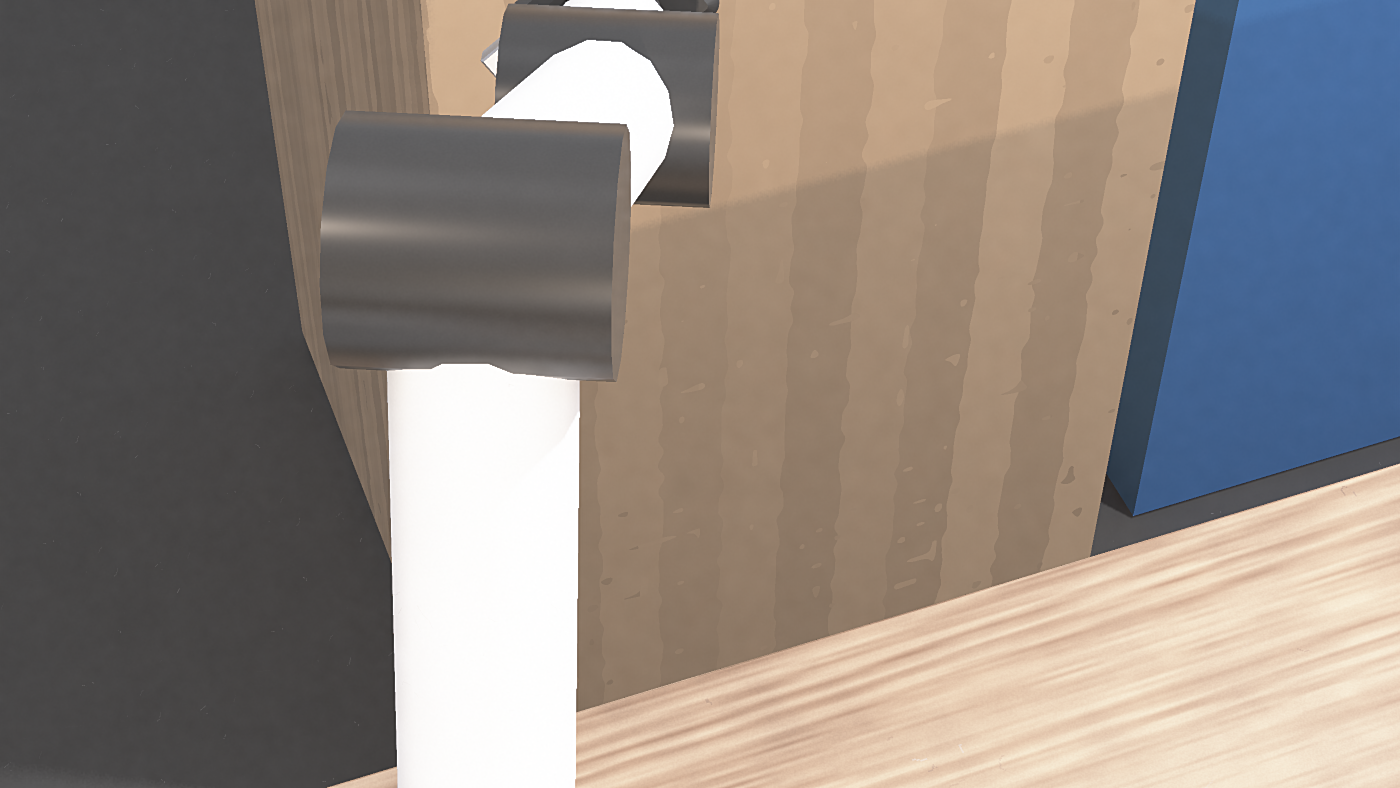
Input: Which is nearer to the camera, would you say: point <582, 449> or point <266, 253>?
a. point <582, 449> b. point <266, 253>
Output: a.
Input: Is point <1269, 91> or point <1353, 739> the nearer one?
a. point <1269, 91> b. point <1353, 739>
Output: b.
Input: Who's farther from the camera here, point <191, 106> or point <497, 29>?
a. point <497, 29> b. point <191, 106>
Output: b.
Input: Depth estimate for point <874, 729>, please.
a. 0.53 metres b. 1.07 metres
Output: b.
